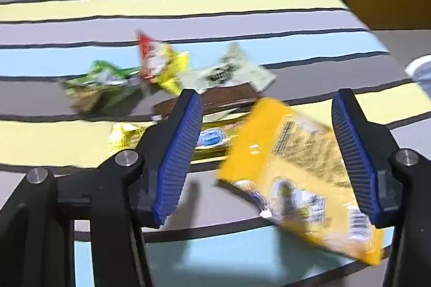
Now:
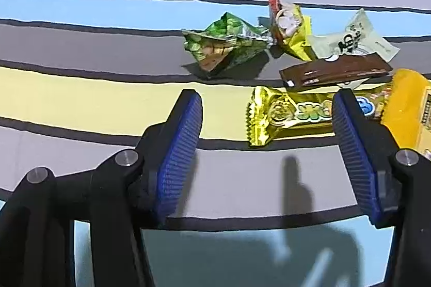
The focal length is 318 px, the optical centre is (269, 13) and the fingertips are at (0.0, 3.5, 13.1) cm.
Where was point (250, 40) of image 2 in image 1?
[105, 85]
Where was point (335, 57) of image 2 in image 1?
[201, 90]
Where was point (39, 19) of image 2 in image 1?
out of view
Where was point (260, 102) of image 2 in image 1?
[121, 136]
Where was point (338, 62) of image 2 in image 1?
[205, 95]
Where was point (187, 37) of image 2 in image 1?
[63, 84]
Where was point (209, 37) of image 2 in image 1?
[77, 84]
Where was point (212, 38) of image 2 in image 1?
[79, 84]
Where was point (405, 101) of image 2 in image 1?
[259, 131]
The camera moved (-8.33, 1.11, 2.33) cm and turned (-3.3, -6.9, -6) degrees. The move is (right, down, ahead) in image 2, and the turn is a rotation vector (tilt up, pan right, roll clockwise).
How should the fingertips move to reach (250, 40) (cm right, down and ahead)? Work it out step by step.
Same point in image 1: (105, 85)
Lens distortion: too large to triangulate
Estimated depth ≈ 19.4 cm
Right of the camera = (x - centre x) · depth / focal length = (250 - 269) · 19.4 / 318 = -1.2 cm
Down from the camera = (y - centre y) · depth / focal length = (40 - 13) · 19.4 / 318 = 1.6 cm
Offset = (right, down, depth) - fingertips = (-1.2, 1.6, 19.4) - (0.0, 3.5, 13.1) = (-1.2, -1.9, 6.3) cm
Would the fingertips close on that exact spot? no
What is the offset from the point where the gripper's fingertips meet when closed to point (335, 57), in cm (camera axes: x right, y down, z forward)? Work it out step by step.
Same point in image 1: (201, 90)
Lens distortion: small
With the camera's turn undone = (201, 90) rotated by (3.3, 6.9, 6) degrees = (234, 64)
Disparity in x = 234 - 335 = -101 px
Pixels from centre = 234 - 269 = -35 px
Depth = (focal length · move right - pixels from centre · move ahead) / disparity = (318 · (-8.33) - (-35) · 2.33) / (-101) = (-2648.94 - (-81.55)) / (-101) = -2567.39 / (-101) = 25.4 cm
Right of the camera ≈ 5.4 cm
Down from the camera ≈ 3.6 cm
Offset = (right, down, depth) - fingertips = (5.4, 3.6, 25.4) - (0.0, 3.5, 13.1) = (5.4, 0.1, 12.3) cm
Would the fingertips close on that exact spot? no
